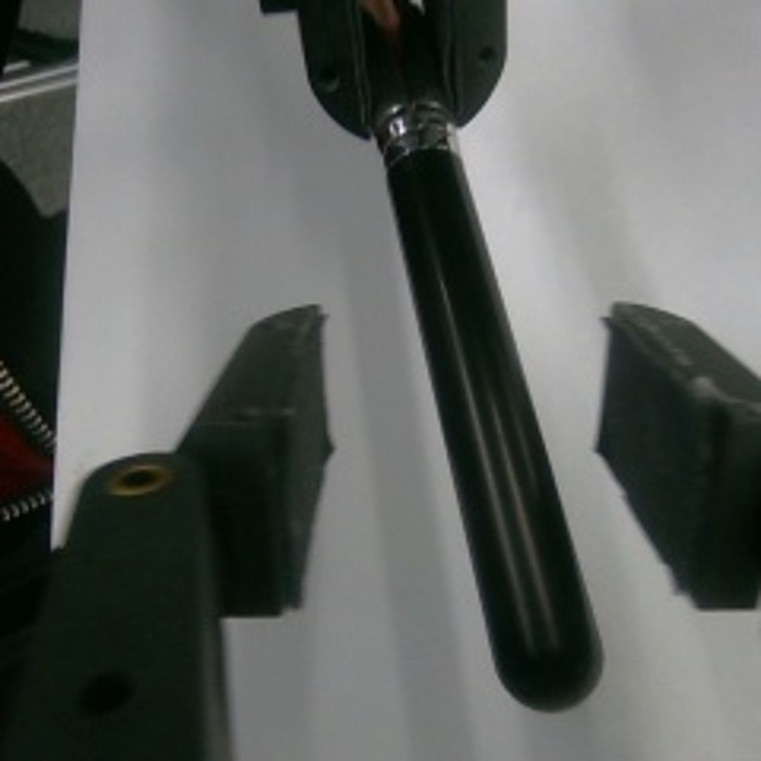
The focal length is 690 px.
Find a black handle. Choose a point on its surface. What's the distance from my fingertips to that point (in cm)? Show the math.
Where the fingertips would meet: pixel (471, 420), depth ~ 11.2 cm
Black handle: pixel (534, 594), depth ~ 7.7 cm
Ahead = object depth - fingertip depth = 7.7 - 11.2 = -3.5 cm
Right of the fingertips ~ 0.4 cm
Down from the fingertips ~ 1.8 cm
Straight-line distance = sqrt(ahead**2 + right**2 + down**2) = sqrt((-3.5)**2 + 0.4**2 + 1.8**2) = 4.0 cm
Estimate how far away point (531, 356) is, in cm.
16.1
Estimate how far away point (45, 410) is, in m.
0.188
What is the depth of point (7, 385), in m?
0.171
